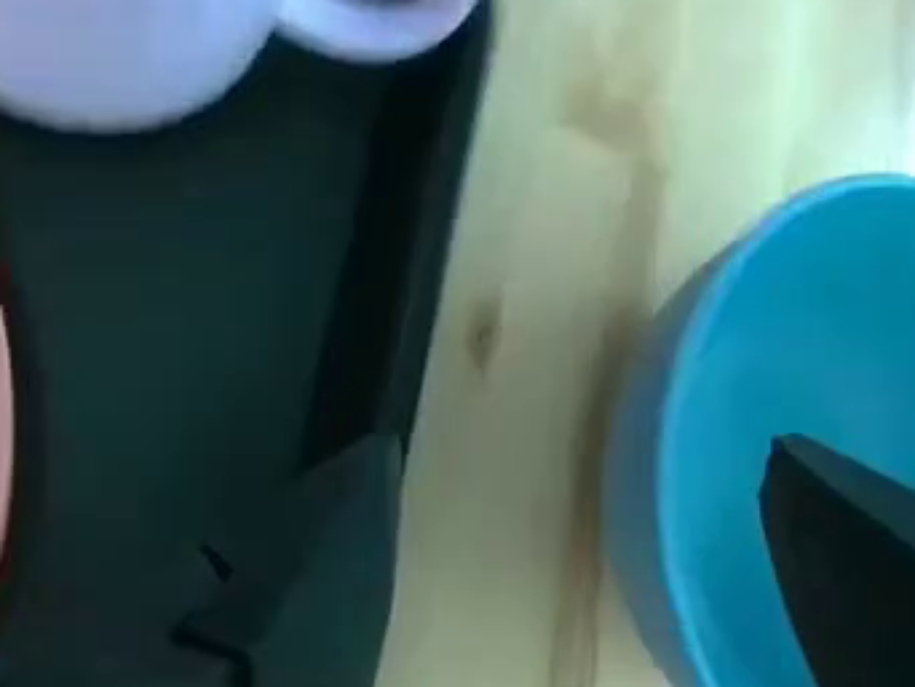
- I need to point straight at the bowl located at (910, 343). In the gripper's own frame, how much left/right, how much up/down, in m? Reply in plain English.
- To line the gripper up with the bowl located at (910, 343) in its own frame, it should move 0.111 meters to the right and 0.042 meters down.
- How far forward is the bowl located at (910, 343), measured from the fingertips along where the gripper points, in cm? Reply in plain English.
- The remaining forward travel before the fingers are even with the bowl located at (910, 343) is 15.8 centimeters.
